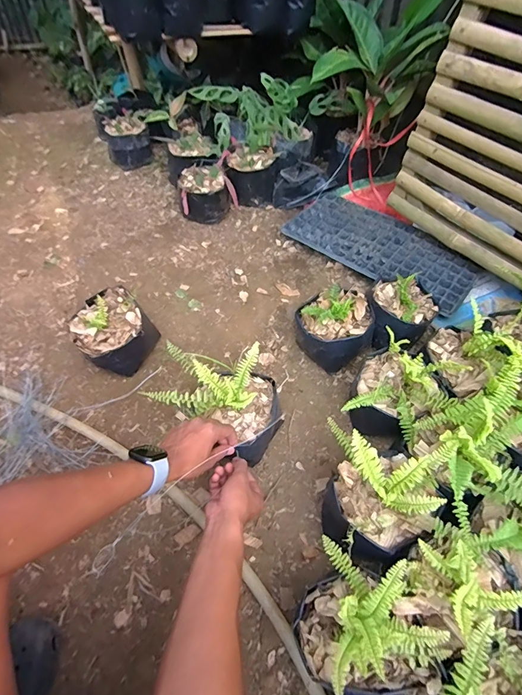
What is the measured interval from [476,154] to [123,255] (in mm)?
938

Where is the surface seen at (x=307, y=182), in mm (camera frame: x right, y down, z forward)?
(153, -541, 1217)

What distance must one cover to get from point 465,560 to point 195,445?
0.37 m

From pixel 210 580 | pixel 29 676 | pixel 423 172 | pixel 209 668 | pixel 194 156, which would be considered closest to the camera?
pixel 209 668

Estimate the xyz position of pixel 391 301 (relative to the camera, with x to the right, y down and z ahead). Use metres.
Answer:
(0.290, -0.102, 0.826)

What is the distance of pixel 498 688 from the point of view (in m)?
0.46

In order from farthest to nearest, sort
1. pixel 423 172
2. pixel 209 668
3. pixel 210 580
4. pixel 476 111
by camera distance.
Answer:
pixel 423 172 > pixel 476 111 > pixel 210 580 > pixel 209 668

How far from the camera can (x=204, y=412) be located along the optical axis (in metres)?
0.65

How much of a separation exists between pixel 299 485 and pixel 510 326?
526mm

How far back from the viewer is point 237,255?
1.09 meters

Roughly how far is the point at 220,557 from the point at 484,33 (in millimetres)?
1036

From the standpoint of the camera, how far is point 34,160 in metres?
1.38

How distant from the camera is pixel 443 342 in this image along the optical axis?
0.75 meters

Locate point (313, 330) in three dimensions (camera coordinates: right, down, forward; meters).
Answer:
(0.115, -0.037, 0.813)

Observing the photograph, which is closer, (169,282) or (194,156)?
(169,282)

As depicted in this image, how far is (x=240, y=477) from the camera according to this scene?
22.61 inches

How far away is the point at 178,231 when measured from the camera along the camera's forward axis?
113.6 centimetres

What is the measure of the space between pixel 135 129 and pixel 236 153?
39.8cm

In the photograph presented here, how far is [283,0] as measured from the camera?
42.08 inches

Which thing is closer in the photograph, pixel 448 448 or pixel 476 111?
pixel 448 448

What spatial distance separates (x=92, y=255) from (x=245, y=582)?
2.978 feet

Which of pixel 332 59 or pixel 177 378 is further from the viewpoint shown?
pixel 332 59

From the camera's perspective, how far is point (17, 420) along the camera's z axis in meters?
0.73
